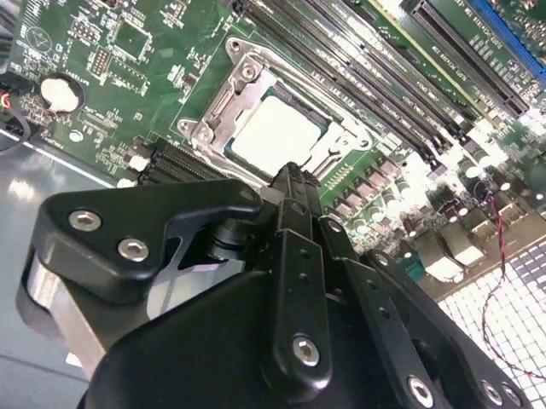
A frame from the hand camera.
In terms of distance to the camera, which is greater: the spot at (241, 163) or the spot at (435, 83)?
spot at (241, 163)

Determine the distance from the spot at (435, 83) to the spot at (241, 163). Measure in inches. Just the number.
4.7

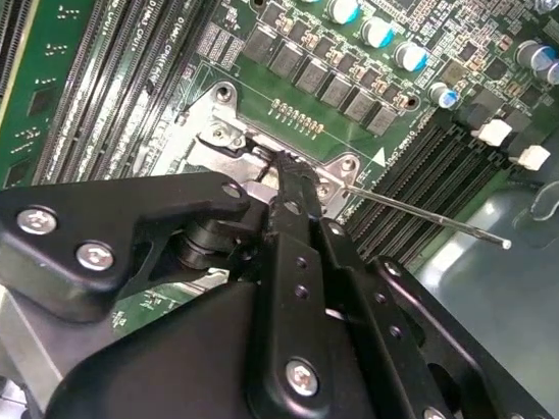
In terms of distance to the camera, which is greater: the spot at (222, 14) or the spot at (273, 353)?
spot at (222, 14)

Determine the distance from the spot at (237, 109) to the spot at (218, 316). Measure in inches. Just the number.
3.6

